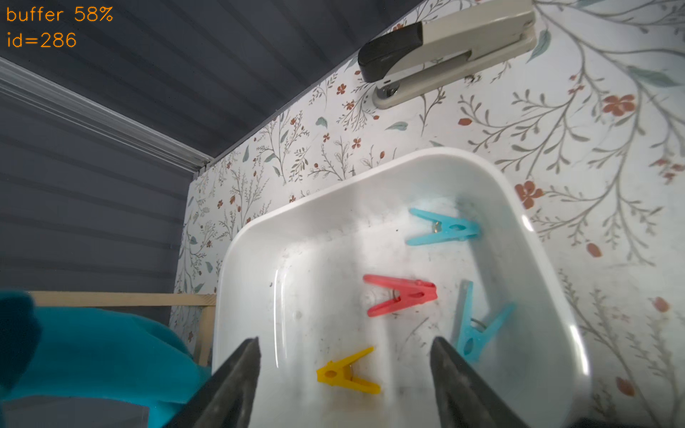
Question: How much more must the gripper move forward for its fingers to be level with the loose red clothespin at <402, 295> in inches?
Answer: 3.5 inches.

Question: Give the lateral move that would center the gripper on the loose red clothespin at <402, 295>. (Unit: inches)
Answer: Right by 2.0 inches.

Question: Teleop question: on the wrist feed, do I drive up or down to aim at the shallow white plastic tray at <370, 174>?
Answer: Up.

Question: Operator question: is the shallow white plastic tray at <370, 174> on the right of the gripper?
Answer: Yes.

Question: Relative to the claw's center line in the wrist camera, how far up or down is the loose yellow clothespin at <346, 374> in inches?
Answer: Down by 4.5 inches.

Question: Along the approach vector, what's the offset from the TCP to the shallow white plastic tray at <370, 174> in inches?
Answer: 4.4 inches.

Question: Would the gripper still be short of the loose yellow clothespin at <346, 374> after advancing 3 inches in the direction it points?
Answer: No.

